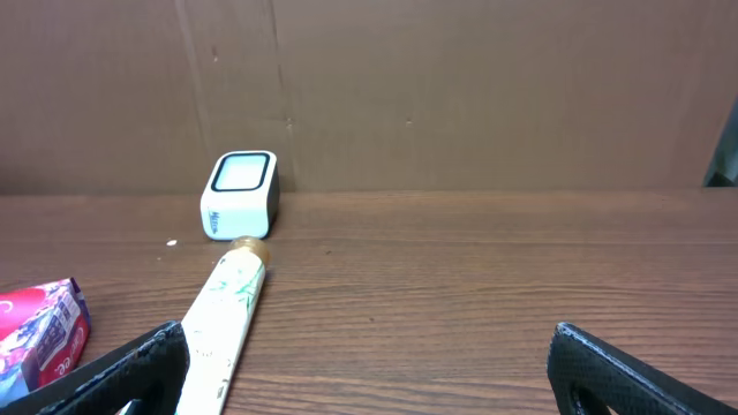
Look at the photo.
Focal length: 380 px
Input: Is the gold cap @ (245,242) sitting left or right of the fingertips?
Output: left
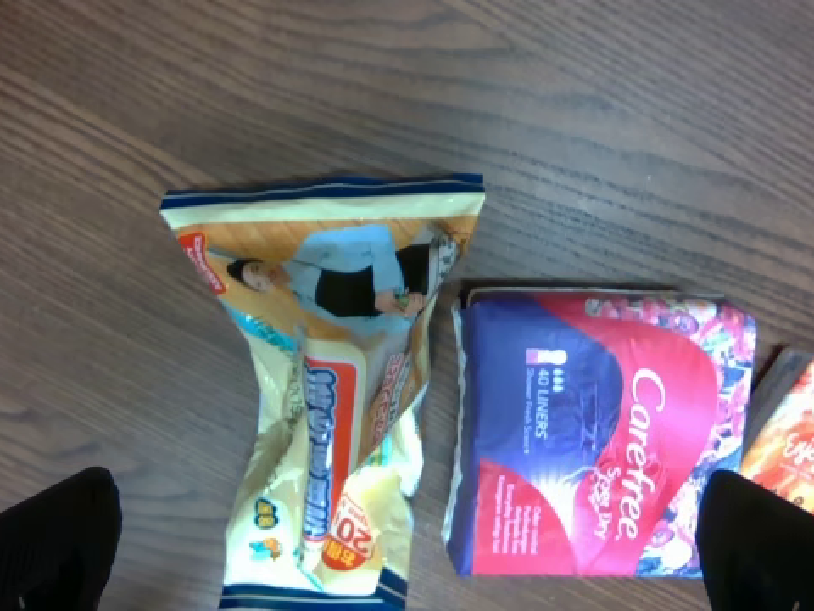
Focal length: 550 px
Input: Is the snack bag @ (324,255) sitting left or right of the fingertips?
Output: left
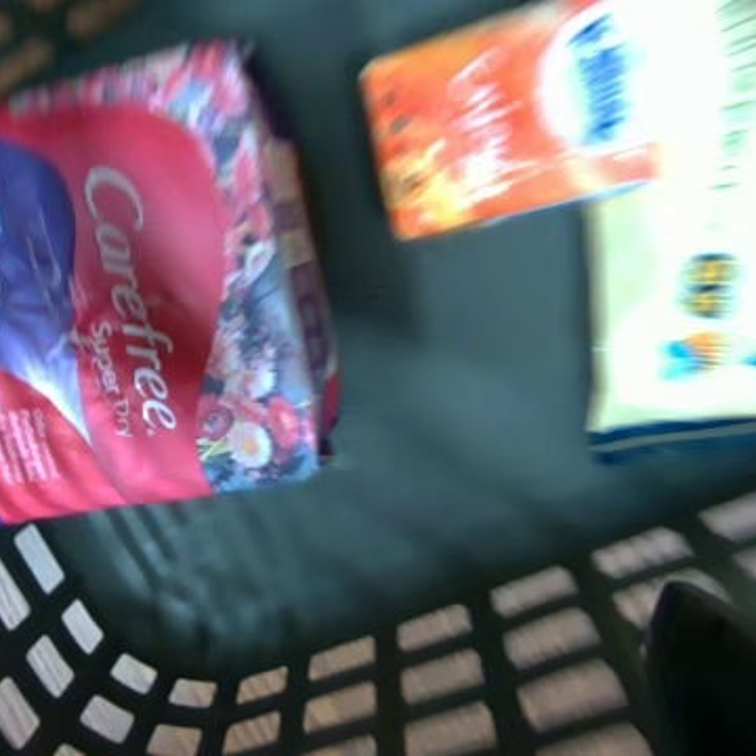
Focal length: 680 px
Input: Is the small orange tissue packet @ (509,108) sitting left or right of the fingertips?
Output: right
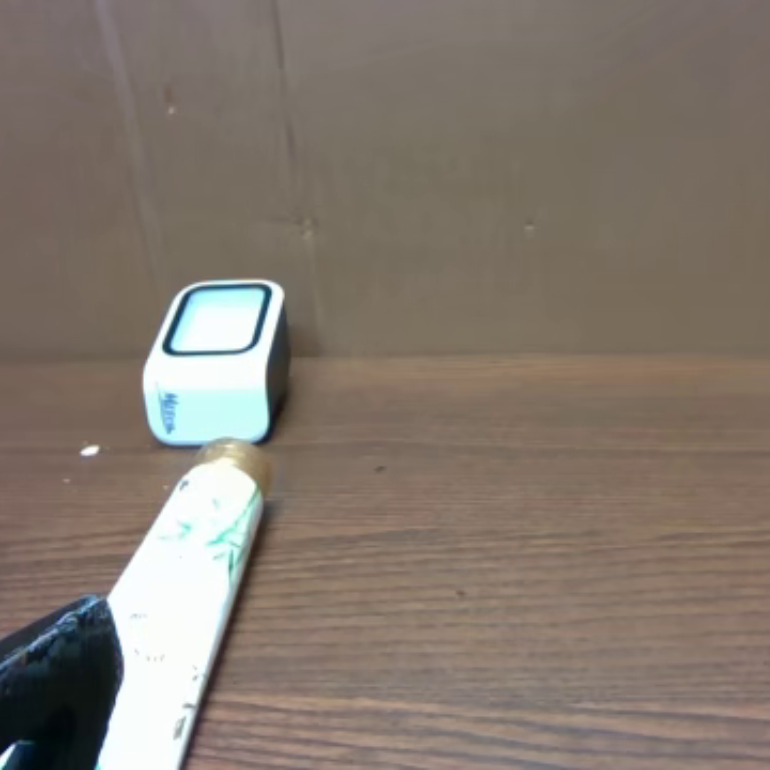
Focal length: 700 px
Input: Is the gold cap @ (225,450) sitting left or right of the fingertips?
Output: left
